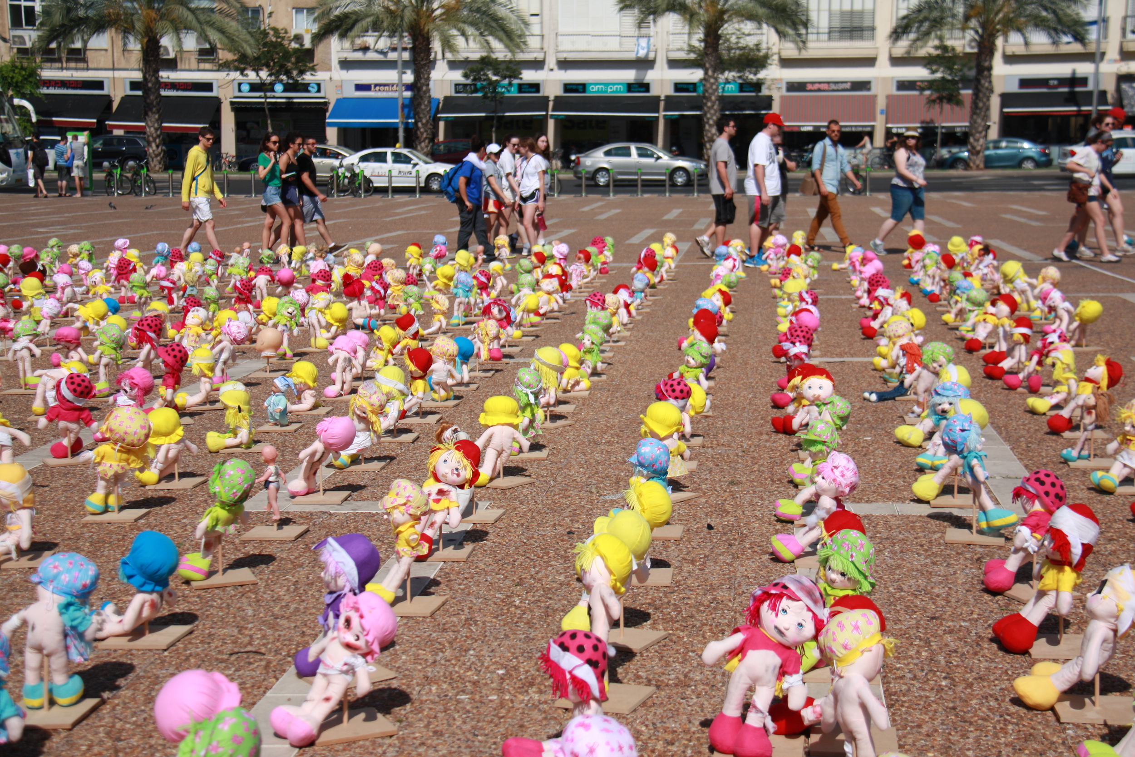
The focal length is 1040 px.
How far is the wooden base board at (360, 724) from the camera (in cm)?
341.6
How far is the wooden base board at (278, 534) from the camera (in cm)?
516.8
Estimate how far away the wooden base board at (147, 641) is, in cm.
404.3
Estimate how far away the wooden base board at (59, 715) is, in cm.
348.8
